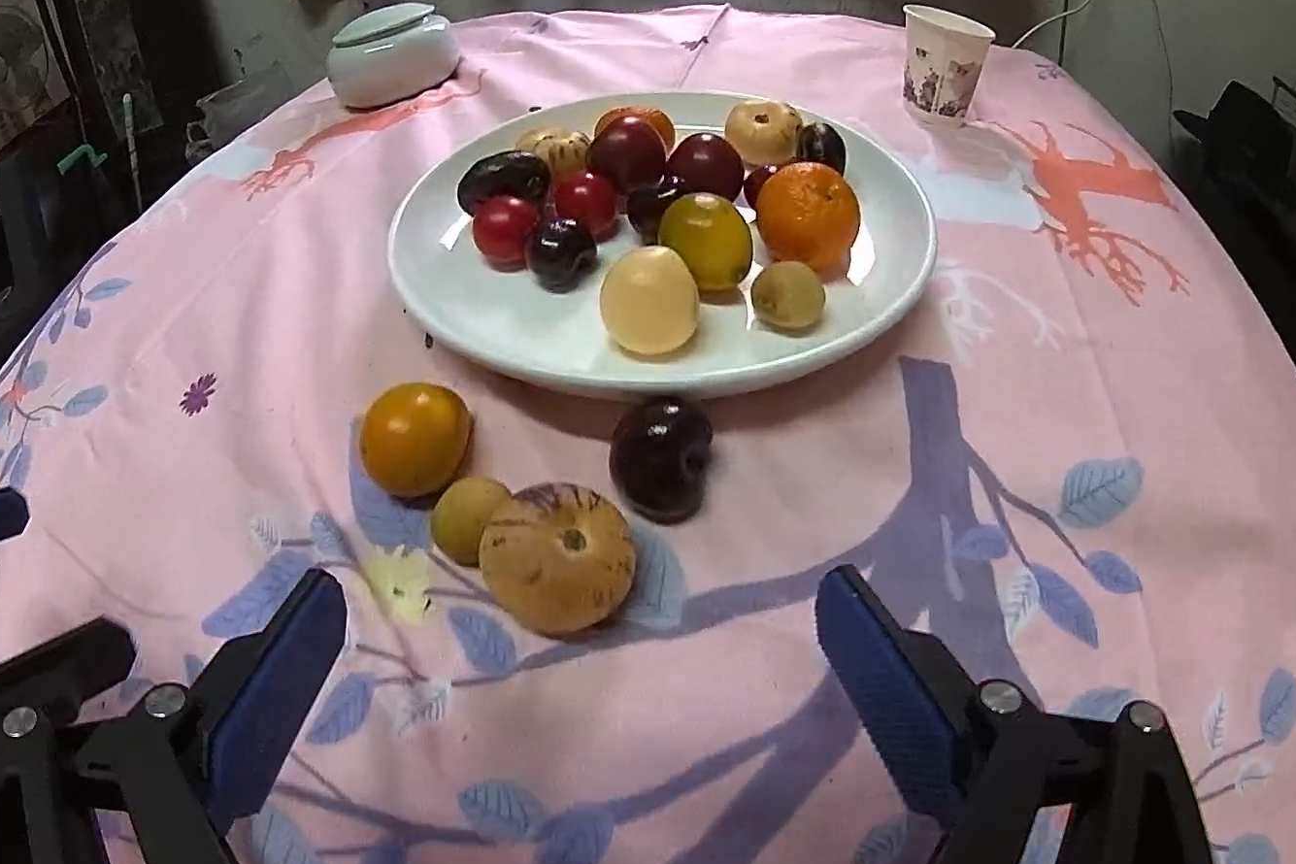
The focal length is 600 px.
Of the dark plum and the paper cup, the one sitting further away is the paper cup.
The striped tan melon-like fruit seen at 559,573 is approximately 4 cm in width.
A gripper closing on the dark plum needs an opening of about 3 cm.
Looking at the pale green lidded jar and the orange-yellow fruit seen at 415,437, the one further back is the pale green lidded jar.
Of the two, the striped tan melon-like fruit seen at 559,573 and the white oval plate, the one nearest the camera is the striped tan melon-like fruit.
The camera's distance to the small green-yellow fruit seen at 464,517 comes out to 18 cm.
